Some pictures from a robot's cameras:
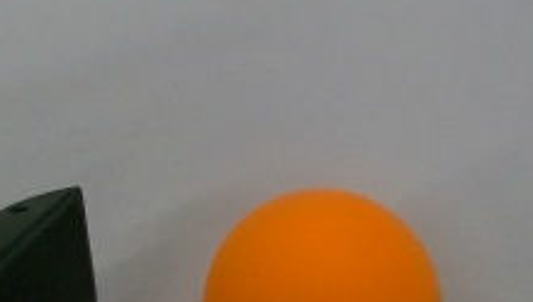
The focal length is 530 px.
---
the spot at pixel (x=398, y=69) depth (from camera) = 14.9 centimetres
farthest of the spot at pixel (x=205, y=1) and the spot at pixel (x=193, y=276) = the spot at pixel (x=205, y=1)
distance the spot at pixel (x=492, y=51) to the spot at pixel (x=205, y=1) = 8.5 centimetres
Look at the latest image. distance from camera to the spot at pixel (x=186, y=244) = 11.5 centimetres
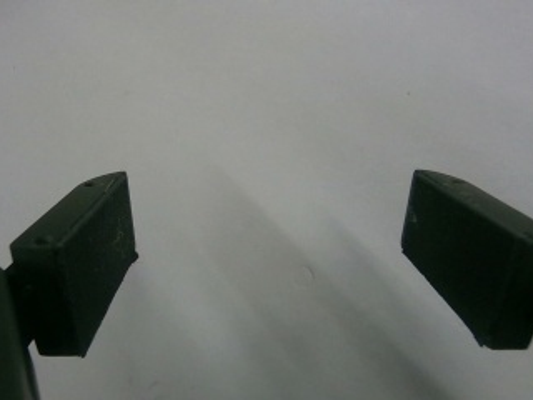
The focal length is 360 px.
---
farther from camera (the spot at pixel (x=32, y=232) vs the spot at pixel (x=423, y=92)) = the spot at pixel (x=423, y=92)
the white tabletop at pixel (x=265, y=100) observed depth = 16.3 centimetres
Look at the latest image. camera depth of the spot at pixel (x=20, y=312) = 6.3 centimetres
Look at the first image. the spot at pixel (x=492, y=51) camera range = 15.6 centimetres
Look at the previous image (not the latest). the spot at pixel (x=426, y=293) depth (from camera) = 8.0 centimetres
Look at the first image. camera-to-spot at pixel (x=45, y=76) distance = 13.6 centimetres
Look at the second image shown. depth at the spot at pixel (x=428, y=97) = 15.5 centimetres
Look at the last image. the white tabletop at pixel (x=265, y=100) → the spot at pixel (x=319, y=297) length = 8.9 centimetres
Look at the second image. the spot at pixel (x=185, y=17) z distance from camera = 19.6 centimetres
